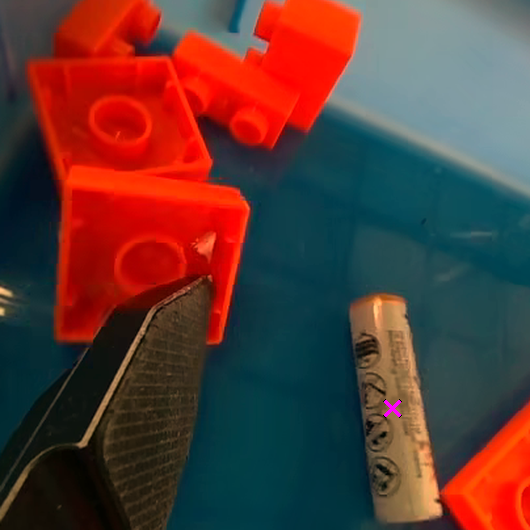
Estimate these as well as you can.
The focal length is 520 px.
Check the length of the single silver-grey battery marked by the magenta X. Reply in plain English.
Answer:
It's 54 mm long.
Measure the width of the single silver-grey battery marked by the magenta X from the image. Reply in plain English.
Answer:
15 mm or so.
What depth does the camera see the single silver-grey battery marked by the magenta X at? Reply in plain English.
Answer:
Estimated at 123 mm.
